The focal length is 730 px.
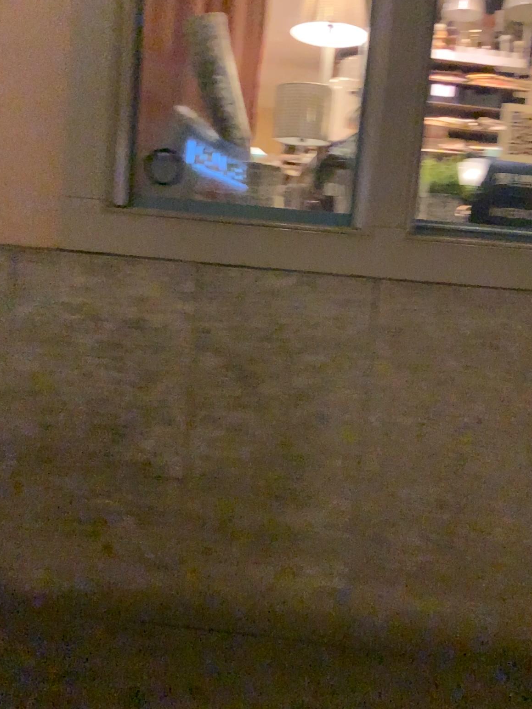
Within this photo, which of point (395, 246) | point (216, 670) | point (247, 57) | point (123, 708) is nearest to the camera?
point (123, 708)

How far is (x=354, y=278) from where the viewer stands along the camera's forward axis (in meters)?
2.51

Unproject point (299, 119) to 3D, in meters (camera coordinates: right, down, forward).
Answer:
(0.12, -0.87, 2.71)

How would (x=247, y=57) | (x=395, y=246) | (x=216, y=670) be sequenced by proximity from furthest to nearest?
(x=247, y=57) > (x=395, y=246) > (x=216, y=670)

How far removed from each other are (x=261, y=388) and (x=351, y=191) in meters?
0.82

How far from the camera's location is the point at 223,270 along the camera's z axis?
2.49 meters

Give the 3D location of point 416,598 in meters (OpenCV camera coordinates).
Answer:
(0.54, 0.87, 2.62)

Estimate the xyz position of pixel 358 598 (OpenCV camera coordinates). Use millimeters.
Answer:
(327, 865, 2607)

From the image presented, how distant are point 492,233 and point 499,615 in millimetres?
1373

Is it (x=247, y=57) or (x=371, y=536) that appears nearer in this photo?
(x=371, y=536)

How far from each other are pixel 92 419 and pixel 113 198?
75cm

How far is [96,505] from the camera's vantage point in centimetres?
253

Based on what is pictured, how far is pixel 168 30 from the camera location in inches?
110

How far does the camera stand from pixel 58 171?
2.44 metres

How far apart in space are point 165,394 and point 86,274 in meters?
0.48

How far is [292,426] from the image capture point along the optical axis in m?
2.53

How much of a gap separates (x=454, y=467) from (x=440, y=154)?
4.51 ft

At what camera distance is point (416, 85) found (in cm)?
245

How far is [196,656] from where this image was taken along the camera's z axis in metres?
2.39

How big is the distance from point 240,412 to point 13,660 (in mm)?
1032

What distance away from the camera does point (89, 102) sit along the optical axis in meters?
2.42

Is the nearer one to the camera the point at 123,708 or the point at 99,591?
the point at 123,708

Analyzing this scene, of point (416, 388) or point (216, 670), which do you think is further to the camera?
point (416, 388)
